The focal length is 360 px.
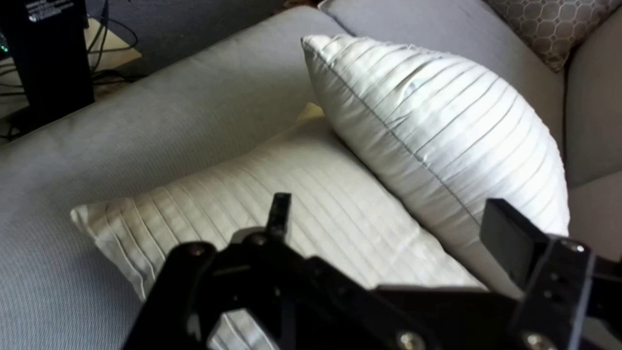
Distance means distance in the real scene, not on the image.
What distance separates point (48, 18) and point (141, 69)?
0.439 m

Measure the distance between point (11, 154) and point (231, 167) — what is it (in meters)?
0.234

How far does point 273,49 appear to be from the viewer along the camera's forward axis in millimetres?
585

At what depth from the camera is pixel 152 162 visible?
1.299 ft

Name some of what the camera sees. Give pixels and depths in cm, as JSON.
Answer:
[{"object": "plump cream throw pillow", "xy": [438, 136], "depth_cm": 28.9}, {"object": "flatter pleated pillow", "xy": [330, 209], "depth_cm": 27.8}]

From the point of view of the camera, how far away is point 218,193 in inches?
10.87

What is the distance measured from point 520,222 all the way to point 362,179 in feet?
0.573

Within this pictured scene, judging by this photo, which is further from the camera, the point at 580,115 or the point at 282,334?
the point at 580,115

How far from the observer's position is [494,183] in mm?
289

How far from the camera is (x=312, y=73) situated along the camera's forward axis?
29.4 centimetres

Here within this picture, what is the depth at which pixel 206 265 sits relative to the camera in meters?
0.101

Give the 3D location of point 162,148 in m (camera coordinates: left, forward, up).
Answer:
(0.173, 0.410, 0.031)

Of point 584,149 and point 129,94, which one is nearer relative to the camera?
point 129,94

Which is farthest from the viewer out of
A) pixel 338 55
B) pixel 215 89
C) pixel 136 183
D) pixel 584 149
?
pixel 584 149

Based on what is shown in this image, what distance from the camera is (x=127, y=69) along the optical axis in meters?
0.807

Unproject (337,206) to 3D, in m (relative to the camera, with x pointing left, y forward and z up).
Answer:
(-0.019, 0.281, -0.025)

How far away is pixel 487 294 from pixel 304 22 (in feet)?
2.169

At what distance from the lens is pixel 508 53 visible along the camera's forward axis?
37.16 inches
